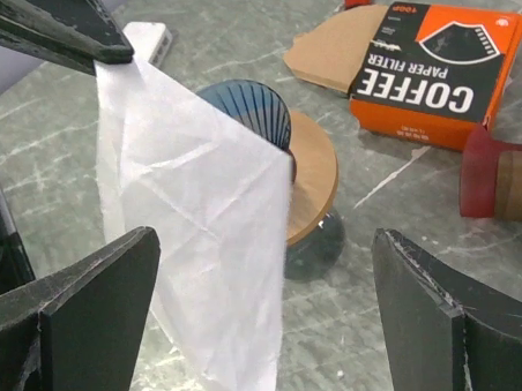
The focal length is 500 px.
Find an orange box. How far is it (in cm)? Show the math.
Position in the image: (429, 82)
Edges: (365, 56), (503, 85)
Span in the image = √((503 − 365)² + (85 − 56)²) = 141 px
Real span ≈ 13.4 cm
Depth = focal length × real span ÷ span in the image = 500 × 13.4 ÷ 141 = 47.5 cm
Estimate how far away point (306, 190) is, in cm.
36.5
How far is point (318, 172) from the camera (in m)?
0.369
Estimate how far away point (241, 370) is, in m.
0.177
